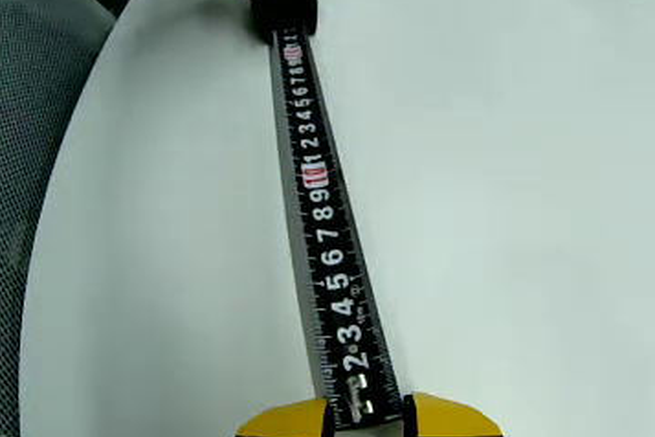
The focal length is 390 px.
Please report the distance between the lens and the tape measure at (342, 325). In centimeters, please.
12.9 centimeters
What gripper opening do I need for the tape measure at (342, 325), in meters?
0.026 meters
